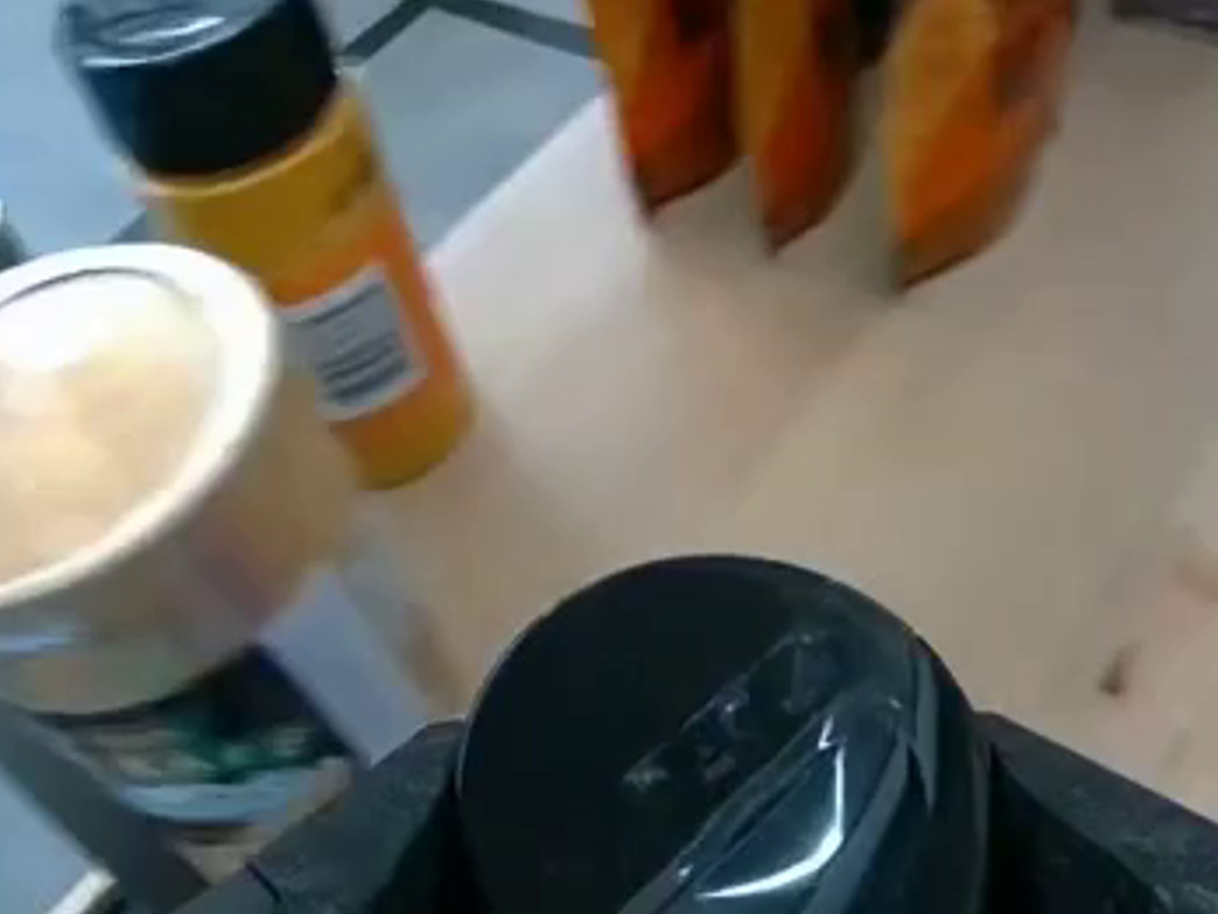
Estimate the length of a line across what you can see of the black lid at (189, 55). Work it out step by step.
Actual size ≈ 4.0 cm
Edge pixels: (91, 98), (313, 3)
Size in the image = √((313 - 91)² + (98 - 3)²) = 241 px
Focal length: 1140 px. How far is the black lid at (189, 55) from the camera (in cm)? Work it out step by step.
Depth = focal length × actual size / size in the image = 1140 × 4.0 / 241 = 18.9 cm
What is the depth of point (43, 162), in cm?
205.8
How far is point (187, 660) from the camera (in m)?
0.14
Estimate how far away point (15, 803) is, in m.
1.31
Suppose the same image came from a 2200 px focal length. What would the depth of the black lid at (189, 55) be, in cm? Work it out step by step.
Depth = focal length × actual size / size in the image = 2200 × 4.0 / 241 = 36.5 cm
